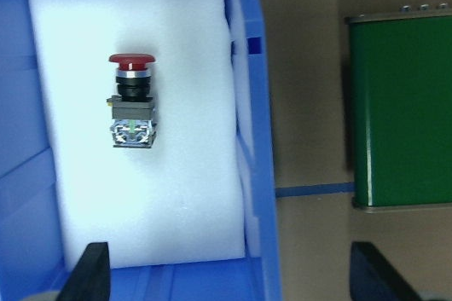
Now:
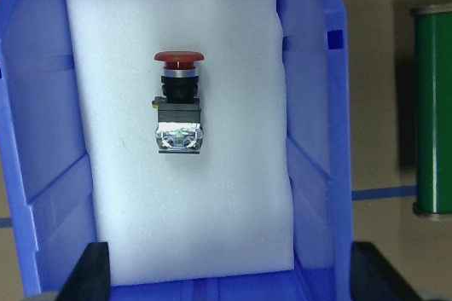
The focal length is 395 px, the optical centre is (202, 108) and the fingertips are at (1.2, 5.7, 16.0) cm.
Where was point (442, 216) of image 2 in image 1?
[375, 208]
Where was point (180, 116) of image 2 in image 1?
[132, 113]
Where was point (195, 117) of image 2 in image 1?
[147, 114]
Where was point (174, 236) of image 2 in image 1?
[132, 225]
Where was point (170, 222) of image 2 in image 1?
[128, 211]
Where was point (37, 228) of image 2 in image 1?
out of view
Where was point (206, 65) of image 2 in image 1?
[160, 66]
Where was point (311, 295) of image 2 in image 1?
[256, 281]
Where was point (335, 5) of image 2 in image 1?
[254, 15]
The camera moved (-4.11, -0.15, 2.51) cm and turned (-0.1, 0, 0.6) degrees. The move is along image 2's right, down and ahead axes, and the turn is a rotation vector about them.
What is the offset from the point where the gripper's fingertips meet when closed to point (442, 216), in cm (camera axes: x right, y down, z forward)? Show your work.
In image 1: (375, 208)
Lens distortion: small
Without the rotation = (375, 208) rotated by (0.1, 0, -0.6) degrees = (376, 205)
Disparity in x = 376 - 442 = -66 px
Pixels from centre = 376 - 202 = 174 px
Depth = (focal length · move right - pixels from centre · move ahead) / disparity = (395 · (-4.11) - 174 · 2.51) / (-66) = (-1623.45 - 436.74) / (-66) = -2060.19 / (-66) = 31.2 cm
Right of the camera = (x - centre x) · depth / focal length = (442 - 202) · 31.2 / 395 = 19.0 cm
Down from the camera = (y - centre y) · depth / focal length = (216 - 108) · 31.2 / 395 = 8.5 cm
From the fingertips = (right, down, depth) - fingertips = (19.0, 8.5, 31.2) - (1.2, 5.7, 16.0) = (17.8, 2.8, 15.2) cm
Is that point where the fingertips would close? no
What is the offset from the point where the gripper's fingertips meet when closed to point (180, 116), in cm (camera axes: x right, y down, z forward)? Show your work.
In image 1: (132, 113)
Lens distortion: small
Without the rotation = (132, 113) rotated by (0.1, 0, -0.6) degrees = (132, 113)
Disparity in x = 132 - 180 = -48 px
Pixels from centre = 132 - 202 = -70 px
Depth = (focal length · move right - pixels from centre · move ahead) / disparity = (395 · (-4.11) - (-70) · 2.51) / (-48) = (-1623.45 - (-175.7)) / (-48) = -1447.75 / (-48) = 30.2 cm
Right of the camera = (x - centre x) · depth / focal length = (180 - 202) · 30.2 / 395 = -1.7 cm
Down from the camera = (y - centre y) · depth / focal length = (116 - 108) · 30.2 / 395 = 0.6 cm
From the fingertips = (right, down, depth) - fingertips = (-1.7, 0.6, 30.2) - (1.2, 5.7, 16.0) = (-2.9, -5.1, 14.2) cm
Is that point where the fingertips would close? no
